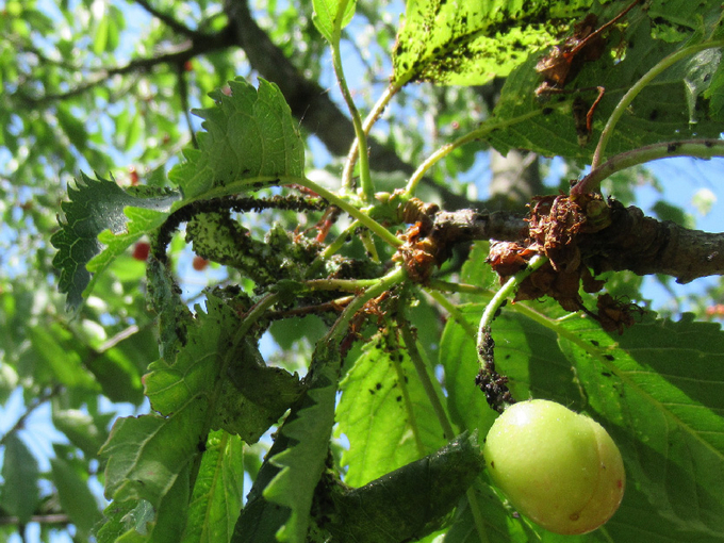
Not the length, the width: how wide is the cherry stem seen at <488, 343>?
0.002 metres
What's the minimum gripper opening that fits around the green cherry fruit?
0.018 metres
distance the cherry stem seen at <488, 343> and the green cherry fruit seen at <555, 466>
0.020 metres
